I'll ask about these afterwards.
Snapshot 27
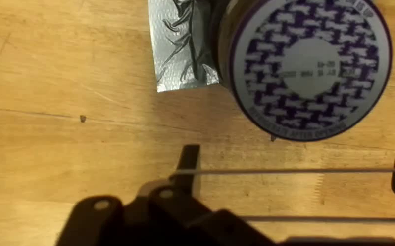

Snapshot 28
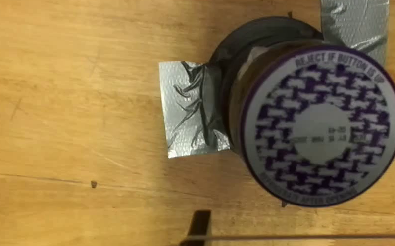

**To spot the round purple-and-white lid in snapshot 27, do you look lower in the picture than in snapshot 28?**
No

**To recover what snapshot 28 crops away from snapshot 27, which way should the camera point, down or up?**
Down

